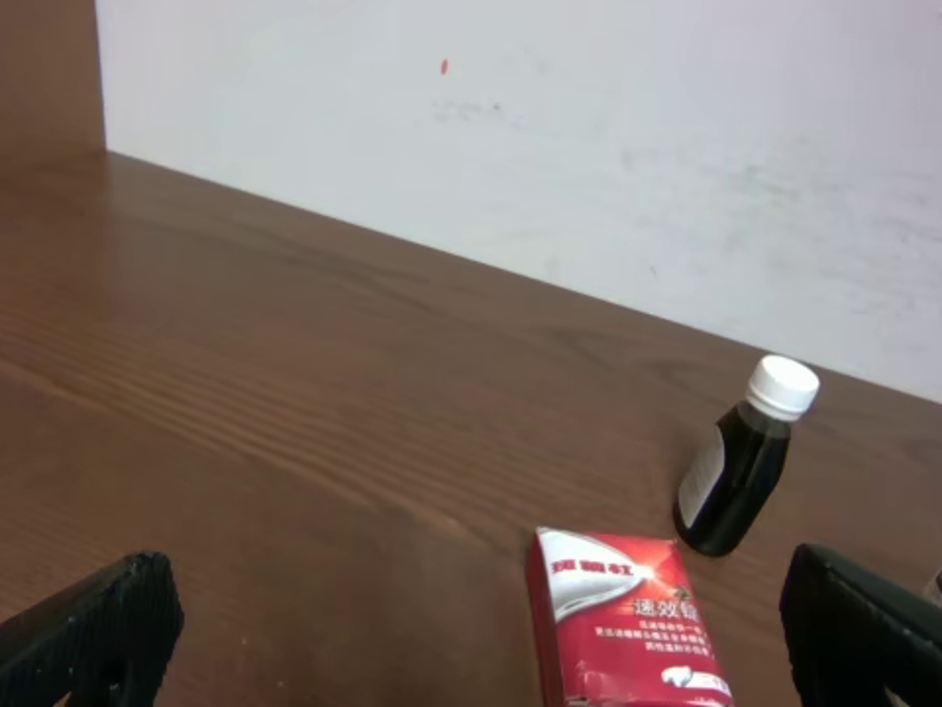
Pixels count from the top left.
Operator: what move in the camera's directions, left/right, up/down and forward/back, gets the small red carton located at (625, 645) to where the white cap located at (782, 383) is? (Unit: centimetres)
Robot: right: 9.1, up: 9.9, forward: 6.0
Operator: In this photo, is the dark bottle on the left or the right side of the gripper?
Robot: right
Operator: In the image, going from the small red carton located at (625, 645) to the dark bottle, is the direction up or down?
Robot: up
